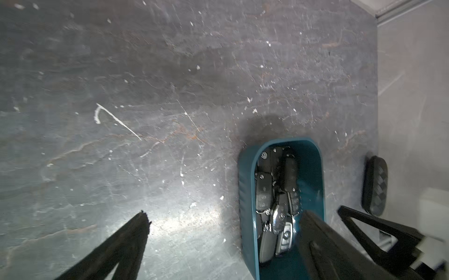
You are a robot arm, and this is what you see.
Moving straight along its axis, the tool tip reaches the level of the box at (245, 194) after 12.7 cm.
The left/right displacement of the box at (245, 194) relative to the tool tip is 3.5 cm to the right.
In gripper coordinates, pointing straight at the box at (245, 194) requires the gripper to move down.
